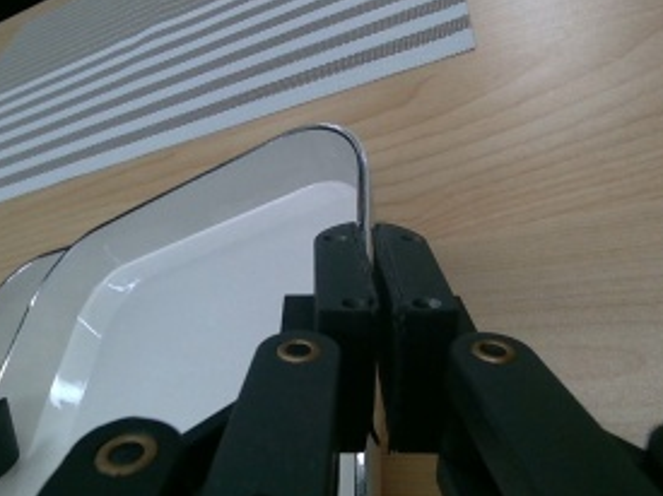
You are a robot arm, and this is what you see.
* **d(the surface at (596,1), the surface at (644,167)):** 9.0 centimeters
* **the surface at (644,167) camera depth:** 16.0 centimeters
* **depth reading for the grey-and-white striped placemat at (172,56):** 33.9 centimeters
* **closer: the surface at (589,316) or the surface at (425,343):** the surface at (425,343)
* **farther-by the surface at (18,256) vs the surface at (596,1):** 7.0 centimeters
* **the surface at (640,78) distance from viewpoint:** 17.9 centimeters
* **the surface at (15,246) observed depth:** 28.4 centimeters
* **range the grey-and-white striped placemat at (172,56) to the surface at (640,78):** 27.3 centimeters
